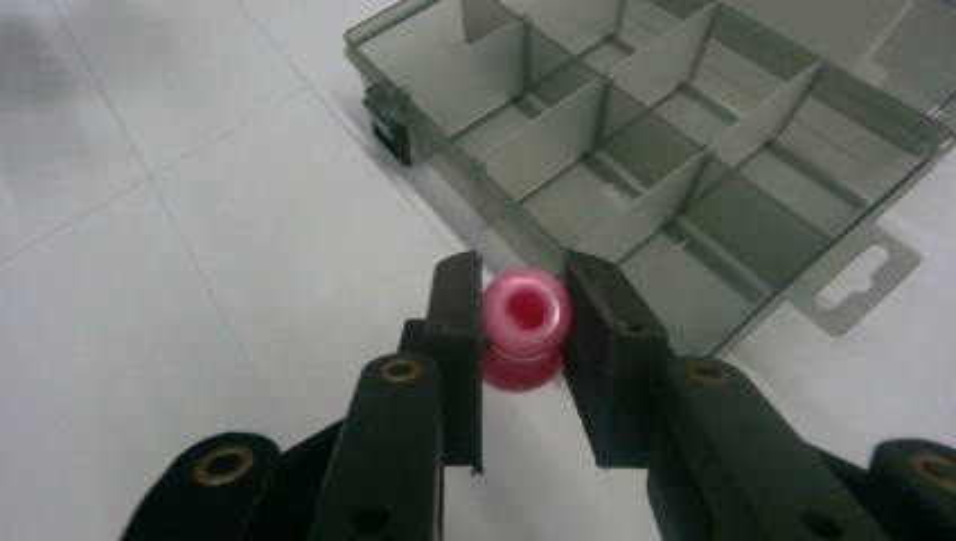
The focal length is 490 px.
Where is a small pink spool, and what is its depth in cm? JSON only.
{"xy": [526, 305], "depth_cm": 9.5}
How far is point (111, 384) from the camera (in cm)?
19.4
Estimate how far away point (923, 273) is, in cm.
18.4
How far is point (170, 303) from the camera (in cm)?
20.8
